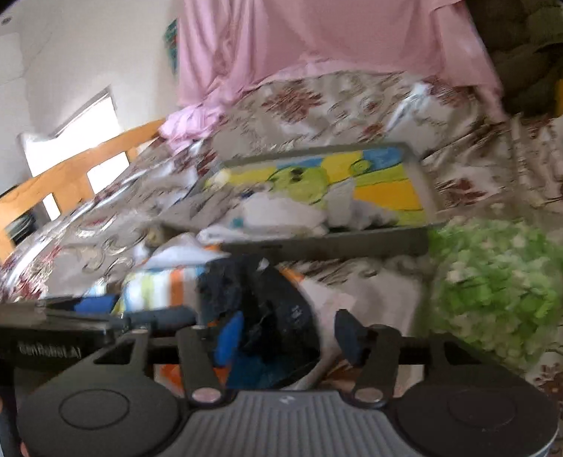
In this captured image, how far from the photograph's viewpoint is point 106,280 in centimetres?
27.8

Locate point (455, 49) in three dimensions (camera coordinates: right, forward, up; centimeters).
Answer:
(42.1, 47.5, 45.6)

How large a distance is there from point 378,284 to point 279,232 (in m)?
0.119

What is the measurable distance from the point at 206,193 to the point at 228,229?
0.357 feet

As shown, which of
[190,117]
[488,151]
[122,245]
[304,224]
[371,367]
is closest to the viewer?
[371,367]

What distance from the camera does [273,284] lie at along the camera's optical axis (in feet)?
0.492

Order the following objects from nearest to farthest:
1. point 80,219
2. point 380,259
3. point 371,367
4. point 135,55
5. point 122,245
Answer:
point 371,367 < point 380,259 < point 122,245 < point 80,219 < point 135,55

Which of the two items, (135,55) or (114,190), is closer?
(114,190)

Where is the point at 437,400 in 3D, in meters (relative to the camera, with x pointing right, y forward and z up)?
(0.035, 0.045, -0.038)

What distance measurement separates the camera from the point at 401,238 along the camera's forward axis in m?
0.250

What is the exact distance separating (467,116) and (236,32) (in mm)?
863

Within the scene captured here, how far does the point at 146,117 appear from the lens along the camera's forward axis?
125.8 centimetres

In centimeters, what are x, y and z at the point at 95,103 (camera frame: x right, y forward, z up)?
(-114.3, 129.7, 79.1)

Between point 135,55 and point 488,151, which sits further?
point 135,55

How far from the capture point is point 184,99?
1.044 m

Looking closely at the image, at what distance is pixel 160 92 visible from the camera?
1168 mm

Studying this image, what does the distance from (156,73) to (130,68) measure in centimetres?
20.2

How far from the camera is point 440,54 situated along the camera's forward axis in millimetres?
617

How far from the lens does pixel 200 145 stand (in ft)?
2.217

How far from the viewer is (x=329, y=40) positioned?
792 mm

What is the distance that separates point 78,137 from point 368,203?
200.8 cm

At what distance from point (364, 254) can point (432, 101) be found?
0.428 metres

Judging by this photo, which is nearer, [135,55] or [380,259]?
[380,259]
